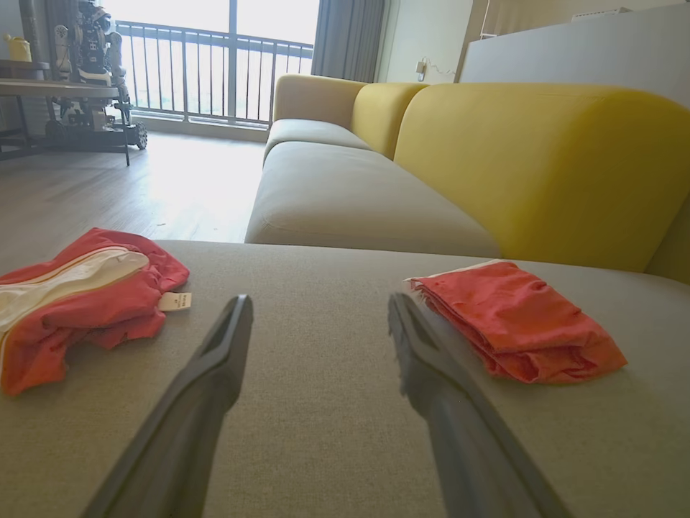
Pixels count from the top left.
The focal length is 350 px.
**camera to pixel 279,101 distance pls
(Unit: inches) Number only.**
112.0

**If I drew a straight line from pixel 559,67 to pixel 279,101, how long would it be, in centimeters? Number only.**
215.1

